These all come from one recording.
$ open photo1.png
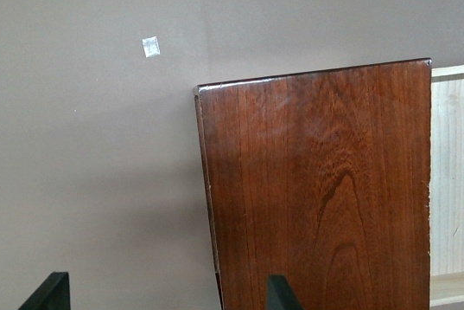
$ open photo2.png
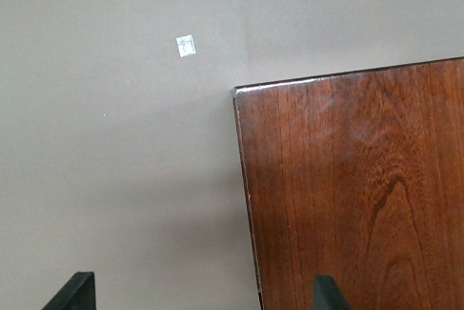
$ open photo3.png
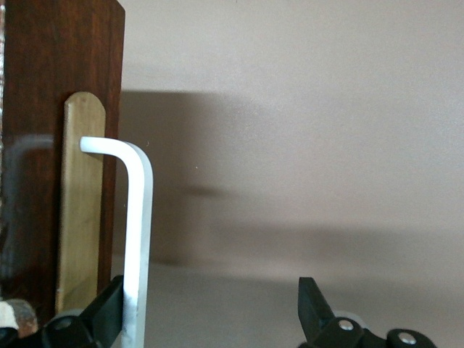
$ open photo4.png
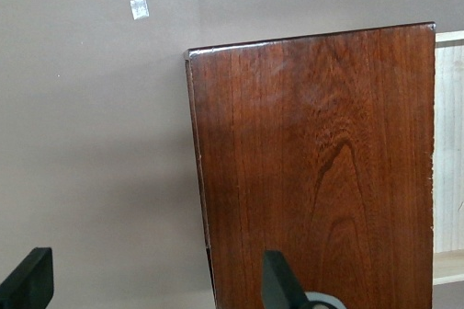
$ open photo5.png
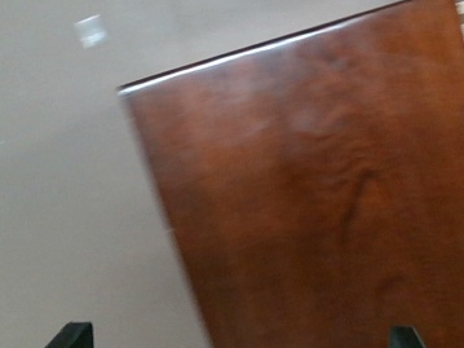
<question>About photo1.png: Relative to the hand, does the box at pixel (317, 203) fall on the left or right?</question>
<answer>Right.</answer>
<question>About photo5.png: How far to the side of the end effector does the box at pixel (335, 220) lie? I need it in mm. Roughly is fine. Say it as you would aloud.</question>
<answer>Fifty-seven millimetres to the right.</answer>
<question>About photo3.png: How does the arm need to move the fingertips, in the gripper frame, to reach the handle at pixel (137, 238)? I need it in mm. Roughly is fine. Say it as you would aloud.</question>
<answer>Thirty-four millimetres to the left, thirty-seven millimetres up, thirty-two millimetres back.</answer>
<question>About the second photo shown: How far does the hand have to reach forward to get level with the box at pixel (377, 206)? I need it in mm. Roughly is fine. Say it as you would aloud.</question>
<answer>Two hundred twenty-one millimetres.</answer>
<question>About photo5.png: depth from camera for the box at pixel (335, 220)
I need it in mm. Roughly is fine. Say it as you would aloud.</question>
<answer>Three hundred eighty-three millimetres.</answer>
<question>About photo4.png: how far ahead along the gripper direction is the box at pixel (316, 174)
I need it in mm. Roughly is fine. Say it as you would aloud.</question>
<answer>Two hundred twenty-one millimetres.</answer>
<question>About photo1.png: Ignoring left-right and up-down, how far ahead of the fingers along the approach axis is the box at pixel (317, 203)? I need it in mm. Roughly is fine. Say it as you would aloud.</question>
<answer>Two hundred twenty millimetres.</answer>
